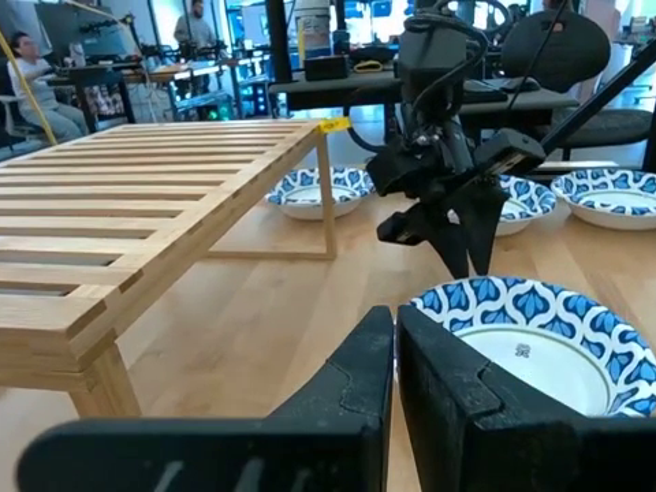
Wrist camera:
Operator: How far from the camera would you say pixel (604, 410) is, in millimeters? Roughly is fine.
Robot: The camera is 300 millimeters from pixel (604, 410).
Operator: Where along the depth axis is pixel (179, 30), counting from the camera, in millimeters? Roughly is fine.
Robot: Roughly 3855 millimeters.
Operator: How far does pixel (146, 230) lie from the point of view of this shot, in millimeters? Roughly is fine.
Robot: I'd say 231 millimeters.
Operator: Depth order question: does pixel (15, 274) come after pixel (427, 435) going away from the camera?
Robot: yes
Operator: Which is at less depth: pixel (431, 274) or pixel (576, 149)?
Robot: Pixel (431, 274) is nearer.
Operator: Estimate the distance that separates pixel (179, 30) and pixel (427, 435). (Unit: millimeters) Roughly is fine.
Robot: They're about 4400 millimeters apart.
